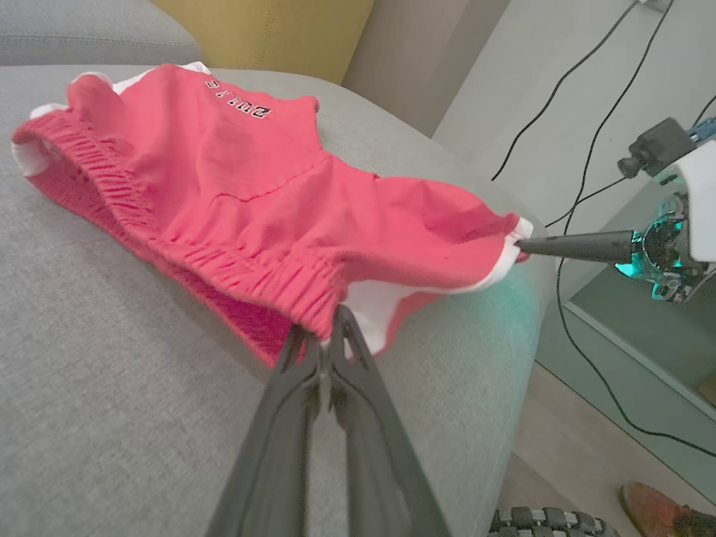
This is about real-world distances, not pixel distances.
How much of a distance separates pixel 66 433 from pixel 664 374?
1.11 metres

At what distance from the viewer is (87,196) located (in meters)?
0.17

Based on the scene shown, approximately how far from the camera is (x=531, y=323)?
0.35m

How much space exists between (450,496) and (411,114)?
845mm

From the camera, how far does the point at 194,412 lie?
135mm

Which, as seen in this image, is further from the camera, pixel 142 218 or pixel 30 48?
pixel 30 48

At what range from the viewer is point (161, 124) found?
195 mm

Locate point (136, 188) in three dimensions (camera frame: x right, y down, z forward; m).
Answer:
(-0.099, -0.036, 0.155)

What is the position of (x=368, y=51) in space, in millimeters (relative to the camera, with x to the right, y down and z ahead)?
(24, -501, 856)

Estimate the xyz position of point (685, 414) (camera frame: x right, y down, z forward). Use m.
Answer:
(0.752, 0.335, 0.853)

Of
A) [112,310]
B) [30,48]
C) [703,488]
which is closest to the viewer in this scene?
[112,310]

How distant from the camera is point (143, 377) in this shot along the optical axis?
0.13m

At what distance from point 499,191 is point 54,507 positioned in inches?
23.33

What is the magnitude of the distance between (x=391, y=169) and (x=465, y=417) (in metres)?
0.28

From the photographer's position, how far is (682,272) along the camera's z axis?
0.27 metres

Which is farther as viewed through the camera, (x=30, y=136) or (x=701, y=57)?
(x=701, y=57)

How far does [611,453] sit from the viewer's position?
85.5cm

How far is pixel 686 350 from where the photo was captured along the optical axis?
3.374ft

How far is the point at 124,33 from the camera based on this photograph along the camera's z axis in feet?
1.62

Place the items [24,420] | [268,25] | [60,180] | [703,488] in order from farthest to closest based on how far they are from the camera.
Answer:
[703,488], [268,25], [60,180], [24,420]

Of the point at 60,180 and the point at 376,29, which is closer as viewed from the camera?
the point at 60,180

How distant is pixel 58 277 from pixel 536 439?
89.1 centimetres

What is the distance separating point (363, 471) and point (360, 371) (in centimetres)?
2.3
